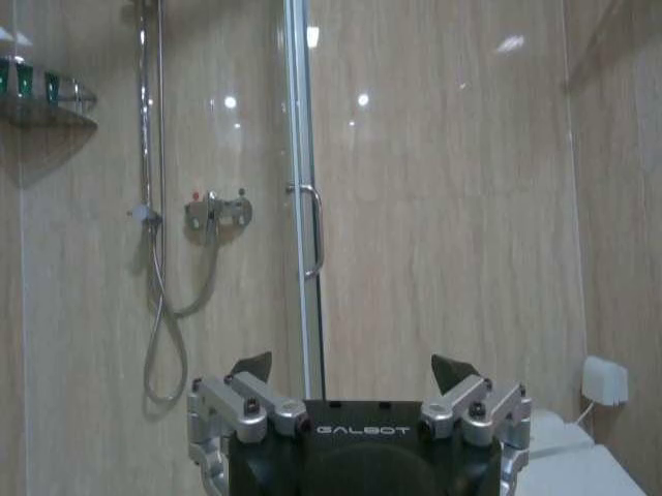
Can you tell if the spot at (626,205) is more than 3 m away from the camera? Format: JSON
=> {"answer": false}
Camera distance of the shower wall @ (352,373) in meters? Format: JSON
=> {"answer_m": 1.130}
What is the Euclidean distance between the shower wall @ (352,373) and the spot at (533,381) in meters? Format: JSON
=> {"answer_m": 0.662}
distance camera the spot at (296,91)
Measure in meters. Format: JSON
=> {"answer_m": 0.741}
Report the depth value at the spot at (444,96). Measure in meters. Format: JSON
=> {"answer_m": 1.257}
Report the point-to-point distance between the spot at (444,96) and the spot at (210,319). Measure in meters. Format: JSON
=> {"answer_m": 1.016}
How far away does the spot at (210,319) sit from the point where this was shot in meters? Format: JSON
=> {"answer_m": 1.056}
